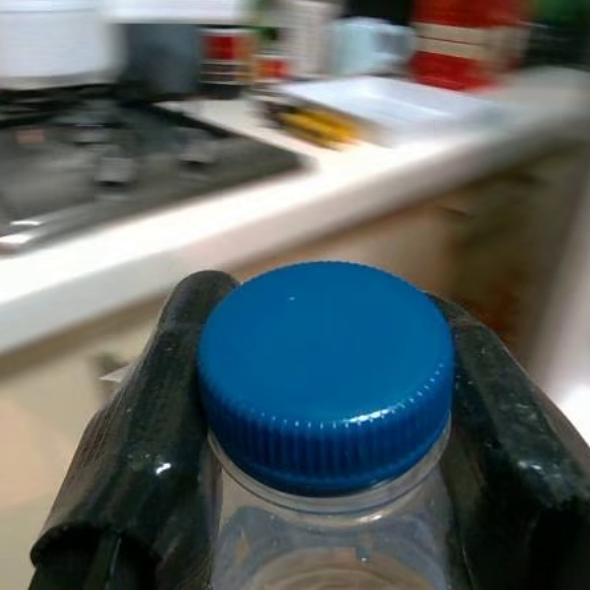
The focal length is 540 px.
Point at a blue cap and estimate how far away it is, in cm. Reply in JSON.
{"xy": [327, 356], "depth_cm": 6.3}
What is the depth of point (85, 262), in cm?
36.3
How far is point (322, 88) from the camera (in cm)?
83.9
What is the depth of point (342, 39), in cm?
88.4
